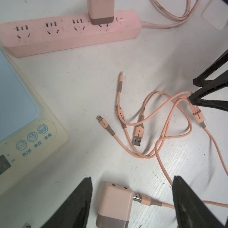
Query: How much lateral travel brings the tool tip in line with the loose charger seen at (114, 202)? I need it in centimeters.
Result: It's 2.5 cm to the left.
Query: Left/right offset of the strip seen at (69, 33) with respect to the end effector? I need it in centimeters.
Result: Close to 10.7 cm to the left.
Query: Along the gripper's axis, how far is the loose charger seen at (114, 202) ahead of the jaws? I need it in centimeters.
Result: That'd be 3.9 cm.
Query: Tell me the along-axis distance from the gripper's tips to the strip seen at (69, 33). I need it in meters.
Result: 0.188 m along the approach axis.
